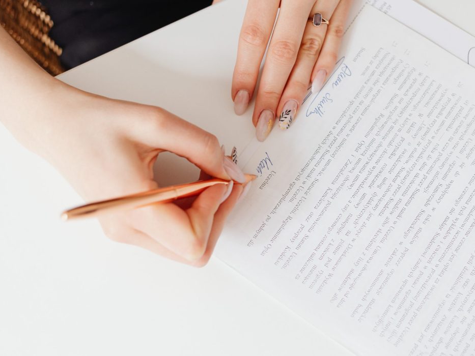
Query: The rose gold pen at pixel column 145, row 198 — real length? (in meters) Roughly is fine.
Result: 0.13 meters
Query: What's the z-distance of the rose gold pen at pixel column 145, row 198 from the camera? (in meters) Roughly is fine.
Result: 0.38 meters
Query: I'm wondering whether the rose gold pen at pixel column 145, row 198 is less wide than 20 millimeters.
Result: yes
